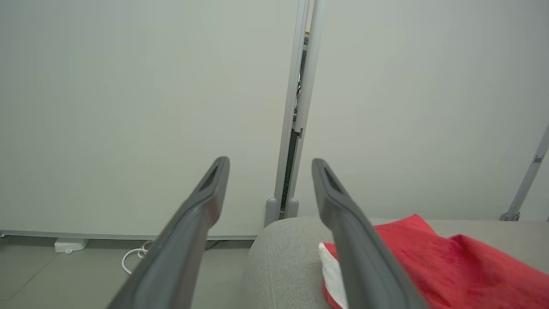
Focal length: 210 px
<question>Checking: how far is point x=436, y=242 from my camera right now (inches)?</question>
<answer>8.4</answer>
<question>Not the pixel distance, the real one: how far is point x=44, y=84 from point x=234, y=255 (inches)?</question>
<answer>31.4</answer>
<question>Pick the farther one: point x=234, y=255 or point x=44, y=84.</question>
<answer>point x=234, y=255</answer>
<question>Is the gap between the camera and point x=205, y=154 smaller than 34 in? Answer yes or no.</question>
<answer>Yes</answer>
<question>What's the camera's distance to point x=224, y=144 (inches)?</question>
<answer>26.5</answer>
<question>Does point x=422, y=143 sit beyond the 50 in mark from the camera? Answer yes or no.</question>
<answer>No</answer>
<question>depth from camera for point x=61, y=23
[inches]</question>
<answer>19.9</answer>
